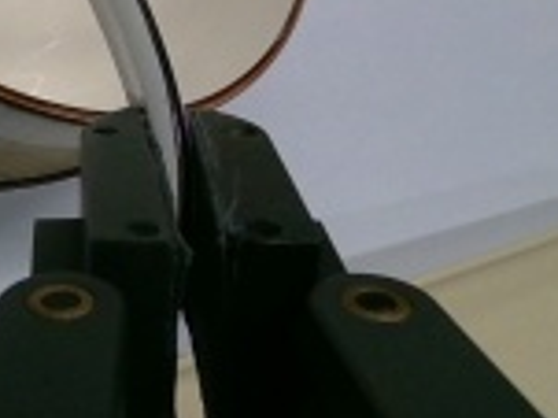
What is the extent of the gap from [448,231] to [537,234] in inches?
1.22

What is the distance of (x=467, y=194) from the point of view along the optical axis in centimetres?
30.8

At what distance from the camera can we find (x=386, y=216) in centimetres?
27.8

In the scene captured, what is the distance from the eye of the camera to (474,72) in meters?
0.33

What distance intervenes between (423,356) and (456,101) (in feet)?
0.83

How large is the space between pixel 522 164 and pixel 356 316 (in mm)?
271

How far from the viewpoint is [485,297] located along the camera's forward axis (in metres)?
0.29

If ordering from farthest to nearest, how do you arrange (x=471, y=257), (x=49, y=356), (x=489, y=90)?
(x=489, y=90), (x=471, y=257), (x=49, y=356)

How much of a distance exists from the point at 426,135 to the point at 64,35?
147 millimetres

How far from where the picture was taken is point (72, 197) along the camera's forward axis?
0.20 metres

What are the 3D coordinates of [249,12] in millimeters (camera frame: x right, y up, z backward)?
(-6, 40, -163)

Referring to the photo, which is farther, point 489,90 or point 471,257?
point 489,90

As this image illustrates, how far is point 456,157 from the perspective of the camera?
30.9 cm

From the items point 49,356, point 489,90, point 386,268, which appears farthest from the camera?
point 489,90

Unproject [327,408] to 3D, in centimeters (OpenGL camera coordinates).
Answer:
(0.4, -1.8, -7.7)

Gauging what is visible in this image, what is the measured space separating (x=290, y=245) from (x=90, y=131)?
36 millimetres

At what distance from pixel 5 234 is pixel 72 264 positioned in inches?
4.35

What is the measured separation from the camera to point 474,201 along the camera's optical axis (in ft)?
1.01

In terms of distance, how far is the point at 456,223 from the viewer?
299mm

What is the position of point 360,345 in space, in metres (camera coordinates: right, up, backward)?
(0.006, -0.012, -0.073)

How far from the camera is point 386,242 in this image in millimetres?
275

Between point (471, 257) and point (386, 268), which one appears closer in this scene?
point (386, 268)
